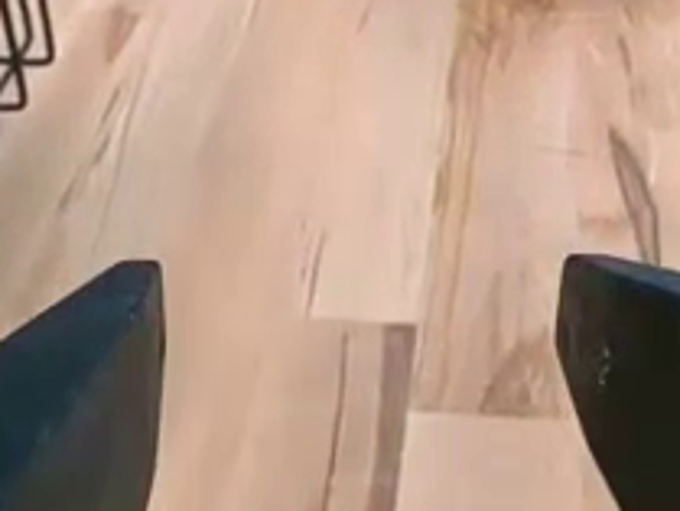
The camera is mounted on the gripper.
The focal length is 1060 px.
The camera's distance to the surface at (183, 314) comes out to 32.4 cm.
The surface at (108, 229) lies at roughly 35.4 cm from the camera.
The image puts the surface at (14, 288) at a depth of 34.0 cm.
Measured from the camera, the farther of the surface at (193, 1) and the surface at (424, 447) is the surface at (193, 1).
